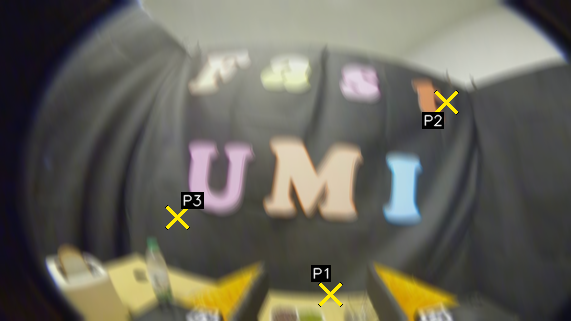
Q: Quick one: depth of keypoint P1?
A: 0.657m from the camera.
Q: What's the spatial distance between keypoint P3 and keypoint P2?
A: That's roughly 1.648m.
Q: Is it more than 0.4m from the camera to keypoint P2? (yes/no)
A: yes
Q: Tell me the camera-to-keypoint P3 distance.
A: About 0.793m from the camera.
